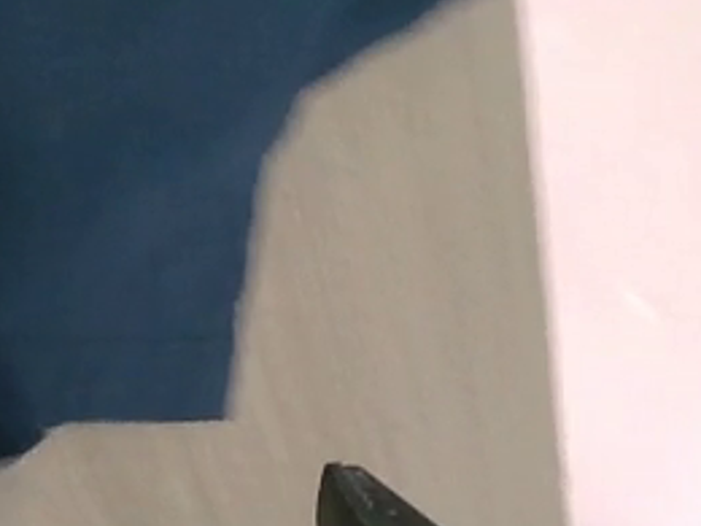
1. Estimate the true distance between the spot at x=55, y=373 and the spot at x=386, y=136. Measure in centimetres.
About 15.6 cm apart.
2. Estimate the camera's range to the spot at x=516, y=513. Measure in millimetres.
Roughly 496 mm.
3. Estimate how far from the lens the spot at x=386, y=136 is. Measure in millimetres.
350 mm or so.
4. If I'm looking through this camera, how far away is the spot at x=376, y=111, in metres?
I'd estimate 0.341 m.
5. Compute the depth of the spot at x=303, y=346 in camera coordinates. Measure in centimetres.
Maybe 32.6 cm.
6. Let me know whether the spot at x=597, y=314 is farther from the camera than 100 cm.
No
